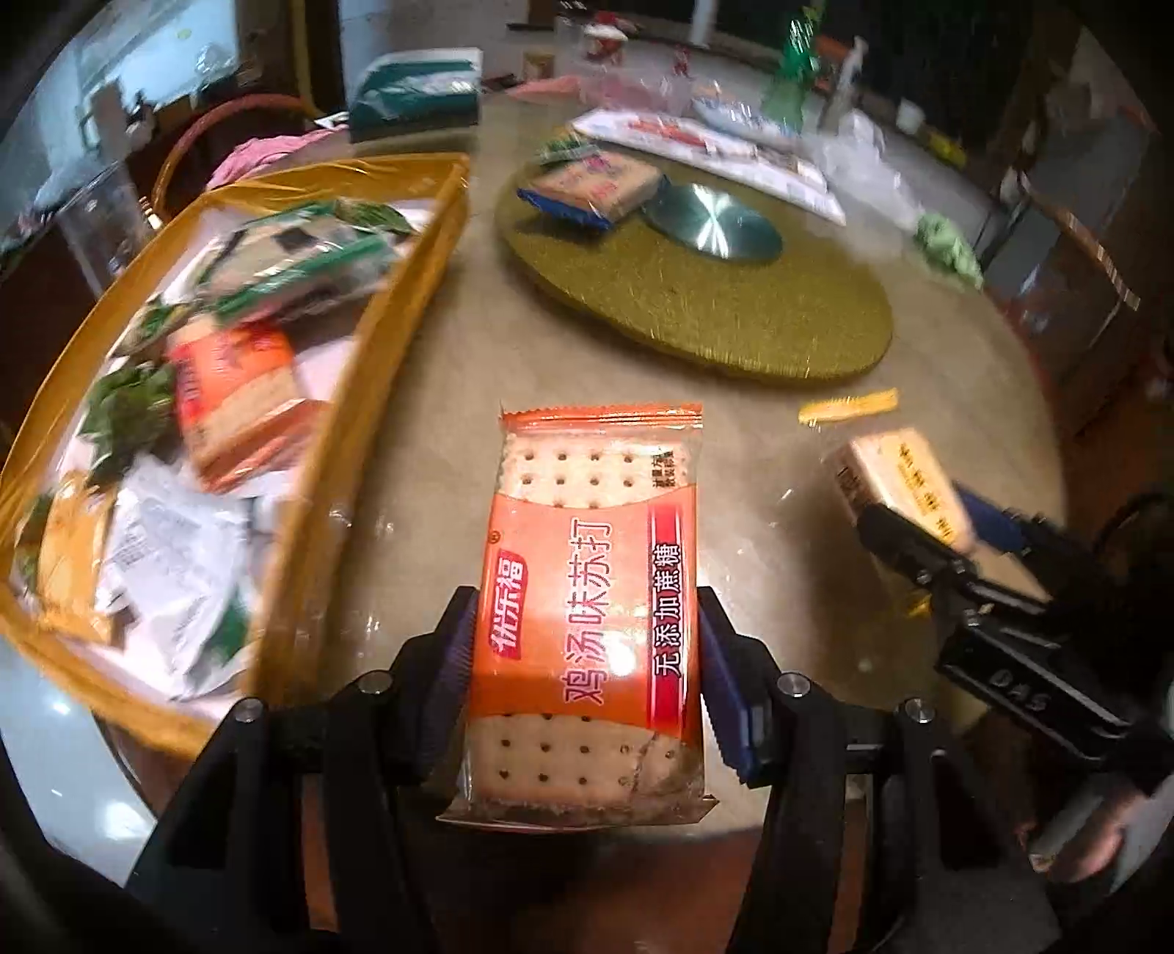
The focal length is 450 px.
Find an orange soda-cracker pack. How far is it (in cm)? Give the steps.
Location: (580, 514)
Edges: (475, 622), (697, 614)
Apparent size = sqrt((697 - 475)**2 + (622 - 614)**2) = 222 px
Actual size ~ 5.3 cm
Depth = focal length * actual size / apparent size = 450 * 5.3 / 222 = 10.7 cm
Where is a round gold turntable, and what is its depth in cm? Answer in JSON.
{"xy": [698, 316], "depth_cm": 24.0}
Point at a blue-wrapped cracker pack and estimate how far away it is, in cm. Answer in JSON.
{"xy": [595, 184], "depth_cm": 25.5}
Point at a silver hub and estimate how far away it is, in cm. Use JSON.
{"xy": [712, 221], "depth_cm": 29.8}
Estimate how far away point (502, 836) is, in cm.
12.5
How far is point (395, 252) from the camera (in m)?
0.170
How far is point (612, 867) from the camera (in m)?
0.122
